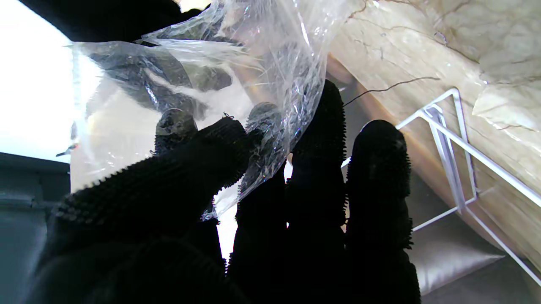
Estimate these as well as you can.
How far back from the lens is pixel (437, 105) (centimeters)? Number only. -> 20.0
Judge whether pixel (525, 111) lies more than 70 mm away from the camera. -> yes
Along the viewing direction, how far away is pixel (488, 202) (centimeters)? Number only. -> 29.9
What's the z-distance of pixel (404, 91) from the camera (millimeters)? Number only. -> 293
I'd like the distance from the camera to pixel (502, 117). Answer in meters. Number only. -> 0.150
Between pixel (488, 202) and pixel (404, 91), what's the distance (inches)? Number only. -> 7.2
